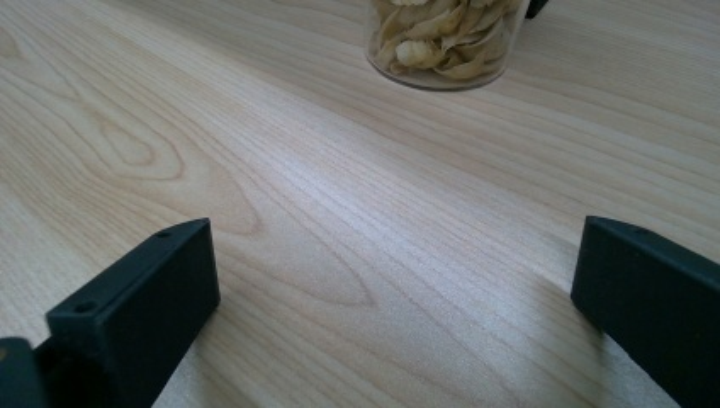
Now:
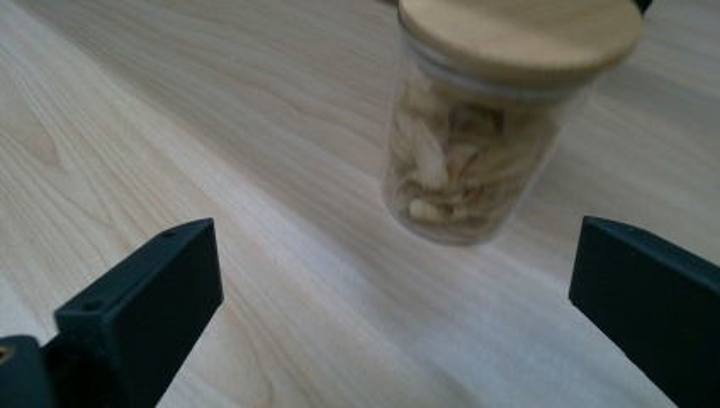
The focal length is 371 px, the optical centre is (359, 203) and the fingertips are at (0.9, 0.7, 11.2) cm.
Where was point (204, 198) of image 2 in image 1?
[179, 72]
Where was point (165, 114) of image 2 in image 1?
[134, 12]
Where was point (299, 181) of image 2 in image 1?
[279, 53]
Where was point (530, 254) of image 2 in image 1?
[527, 94]
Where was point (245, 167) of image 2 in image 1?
[221, 47]
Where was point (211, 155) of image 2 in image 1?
[185, 40]
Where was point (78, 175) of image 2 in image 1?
[41, 63]
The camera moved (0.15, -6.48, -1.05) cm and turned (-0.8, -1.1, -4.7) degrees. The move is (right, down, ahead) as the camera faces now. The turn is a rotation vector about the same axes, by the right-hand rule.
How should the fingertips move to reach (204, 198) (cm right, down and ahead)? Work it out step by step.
Same point in image 1: (179, 72)
Lens distortion: small
Corrected for the turn = (179, 72) rotated by (0.8, 1.1, 4.7) degrees = (198, 53)
Disparity in y = 53 - 198 = -145 px
Pixels from centre = 53 - 203 = -150 px
Depth = (focal length * move down - pixels from centre * move ahead) / disparity = (371 * (-6.48) - (-150) * (-1.05)) / (-145) = (-2404.08 - 157.5) / (-145) = -2561.58 / (-145) = 17.7 cm
Right of the camera = (x - centre x) * depth / focal length = (204 - 359) * 17.7 / 371 = -7.4 cm
Down from the camera = (y - centre y) * depth / focal length = (198 - 203) * 17.7 / 371 = -0.2 cm
From the fingertips = (right, down, depth) - fingertips = (-7.4, -0.2, 17.7) - (0.9, 0.7, 11.2) = (-8.3, -0.9, 6.5) cm
Between the fingers? no
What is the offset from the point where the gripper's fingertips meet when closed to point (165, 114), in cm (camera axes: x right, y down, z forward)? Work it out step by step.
Same point in image 1: (134, 12)
Lens distortion: small
Corrected for the turn = (134, 12) rotated by (0.8, 1.1, 4.7) degrees = (158, -10)
Disparity in y = -10 - 114 = -124 px
Pixels from centre = -10 - 203 = -213 px
Depth = (focal length * move down - pixels from centre * move ahead) / disparity = (371 * (-6.48) - (-213) * (-1.05)) / (-124) = (-2404.08 - 223.65) / (-124) = -2627.73 / (-124) = 21.2 cm
Right of the camera = (x - centre x) * depth / focal length = (165 - 359) * 21.2 / 371 = -11.1 cm
Down from the camera = (y - centre y) * depth / focal length = (114 - 203) * 21.2 / 371 = -5.1 cm
From the fingertips = (right, down, depth) - fingertips = (-11.1, -5.1, 21.2) - (0.9, 0.7, 11.2) = (-12.0, -5.8, 10.0) cm
Between the fingers? no
